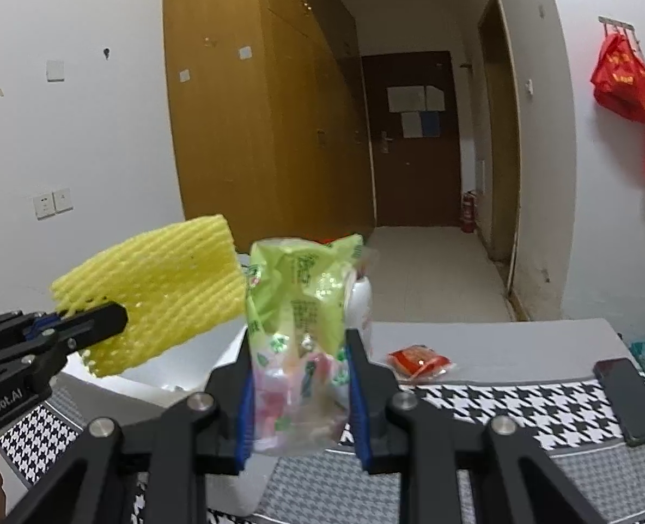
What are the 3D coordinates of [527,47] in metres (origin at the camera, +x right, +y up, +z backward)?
(1.068, 1.070, -1.191)

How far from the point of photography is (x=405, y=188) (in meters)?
3.769

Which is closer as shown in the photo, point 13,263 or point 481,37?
point 13,263

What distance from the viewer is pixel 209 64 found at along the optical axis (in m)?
1.335

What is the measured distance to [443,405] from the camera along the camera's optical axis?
0.375 meters

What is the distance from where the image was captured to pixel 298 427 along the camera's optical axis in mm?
92

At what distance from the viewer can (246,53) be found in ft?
4.174

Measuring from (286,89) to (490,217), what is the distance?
2.107m

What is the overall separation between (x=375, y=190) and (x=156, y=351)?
153.17 inches

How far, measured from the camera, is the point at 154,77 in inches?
52.78

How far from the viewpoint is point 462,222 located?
354.4cm

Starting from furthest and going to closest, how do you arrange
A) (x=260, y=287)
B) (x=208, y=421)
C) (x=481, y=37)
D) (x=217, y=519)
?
(x=481, y=37) → (x=217, y=519) → (x=260, y=287) → (x=208, y=421)

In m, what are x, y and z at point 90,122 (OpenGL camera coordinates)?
(-0.946, 0.571, -1.040)

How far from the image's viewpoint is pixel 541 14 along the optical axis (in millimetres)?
907

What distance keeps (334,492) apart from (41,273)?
47.78 inches

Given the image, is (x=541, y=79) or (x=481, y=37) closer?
(x=541, y=79)

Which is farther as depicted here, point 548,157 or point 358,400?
point 548,157

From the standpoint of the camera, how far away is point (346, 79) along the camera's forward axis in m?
2.706

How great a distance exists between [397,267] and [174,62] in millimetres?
2245

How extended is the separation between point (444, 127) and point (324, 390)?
3883mm

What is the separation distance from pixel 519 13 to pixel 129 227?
2236mm

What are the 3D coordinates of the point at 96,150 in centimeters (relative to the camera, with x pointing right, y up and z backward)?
(-93.0, 46.2, -109.5)

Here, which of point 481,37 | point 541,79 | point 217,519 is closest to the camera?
point 217,519
